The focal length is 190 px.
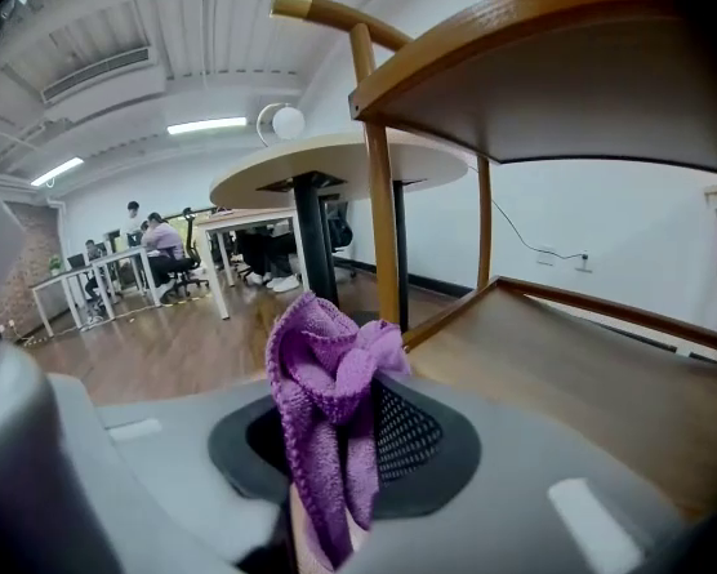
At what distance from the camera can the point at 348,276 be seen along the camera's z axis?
1976 millimetres

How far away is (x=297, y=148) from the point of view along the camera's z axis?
286 mm

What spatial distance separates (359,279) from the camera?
1.88m

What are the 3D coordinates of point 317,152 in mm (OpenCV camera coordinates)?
(-74, -247, 309)

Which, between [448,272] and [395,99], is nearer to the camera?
[395,99]

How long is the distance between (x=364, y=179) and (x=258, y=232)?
6.348ft

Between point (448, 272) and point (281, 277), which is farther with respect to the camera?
point (281, 277)

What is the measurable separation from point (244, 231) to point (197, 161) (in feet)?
7.55

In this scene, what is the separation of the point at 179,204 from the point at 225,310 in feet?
10.30

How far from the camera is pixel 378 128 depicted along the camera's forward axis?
0.13m

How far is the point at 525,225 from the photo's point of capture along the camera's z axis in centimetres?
75.7

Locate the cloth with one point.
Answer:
[328, 390]

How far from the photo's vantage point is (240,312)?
1350mm

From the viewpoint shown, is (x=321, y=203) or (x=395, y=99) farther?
(x=321, y=203)

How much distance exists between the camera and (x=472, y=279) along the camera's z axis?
1121 millimetres

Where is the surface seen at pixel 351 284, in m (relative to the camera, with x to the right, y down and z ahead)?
(-0.065, -0.023, 1.768)

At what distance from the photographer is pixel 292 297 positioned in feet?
5.22

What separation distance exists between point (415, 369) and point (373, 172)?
0.560 ft
